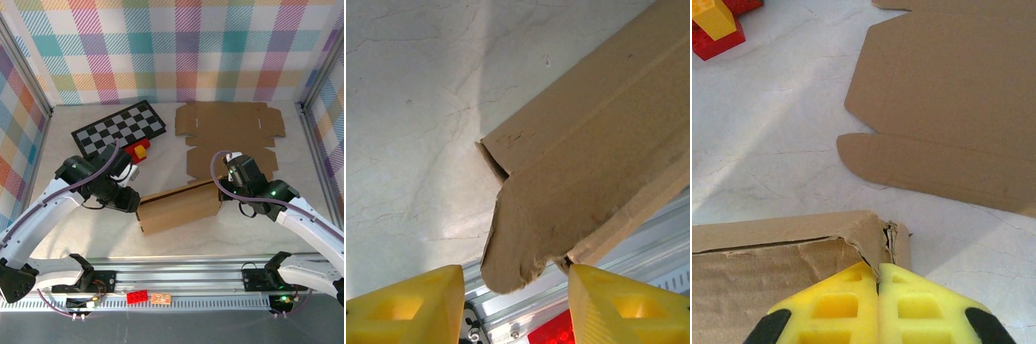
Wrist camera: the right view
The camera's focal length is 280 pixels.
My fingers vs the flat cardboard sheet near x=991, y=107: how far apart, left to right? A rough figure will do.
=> right by 12 cm
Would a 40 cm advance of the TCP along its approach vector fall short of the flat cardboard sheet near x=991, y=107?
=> no
